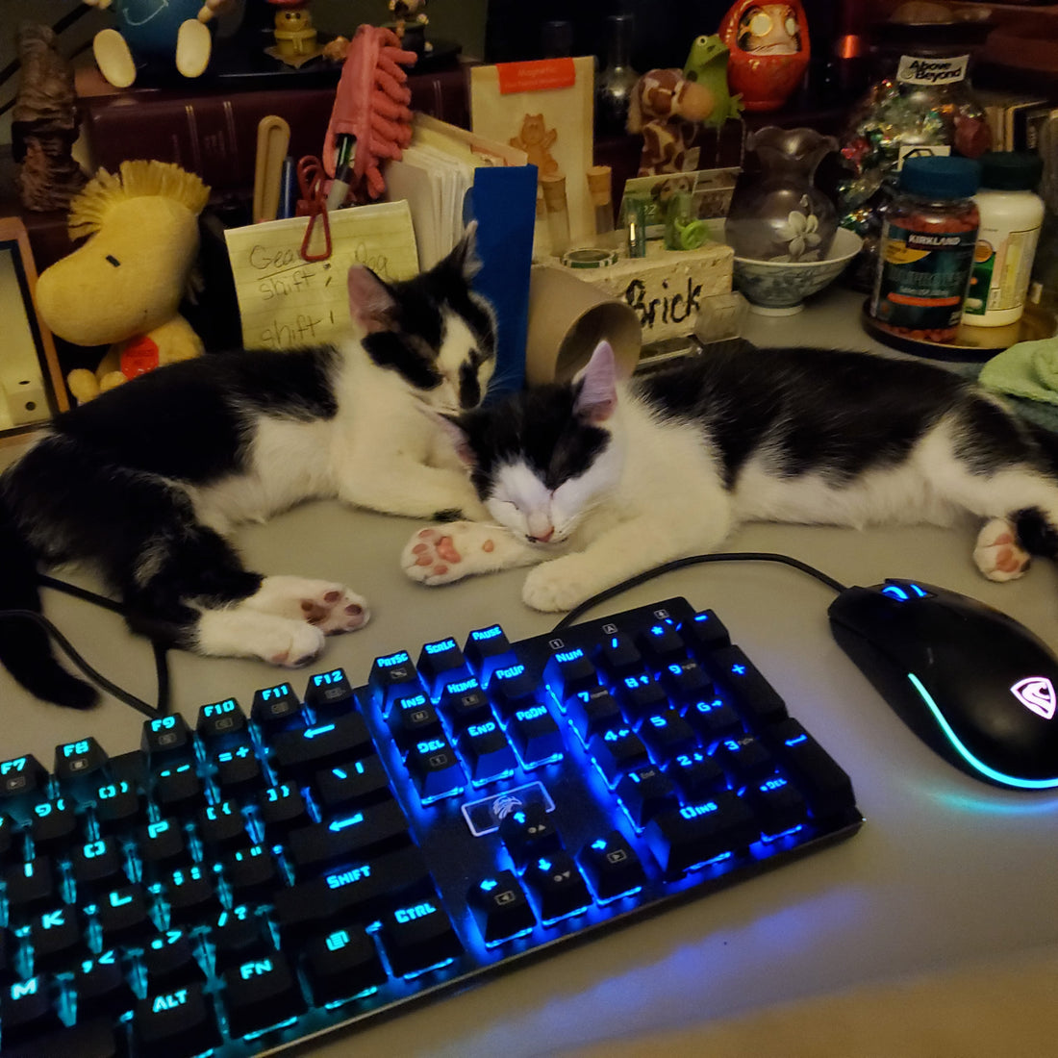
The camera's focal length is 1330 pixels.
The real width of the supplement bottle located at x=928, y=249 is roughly 6.1 cm.
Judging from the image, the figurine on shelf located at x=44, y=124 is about 11.2 cm long.
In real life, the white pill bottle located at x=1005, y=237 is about 11.7 cm long.
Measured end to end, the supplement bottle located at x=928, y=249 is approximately 12.2 cm.
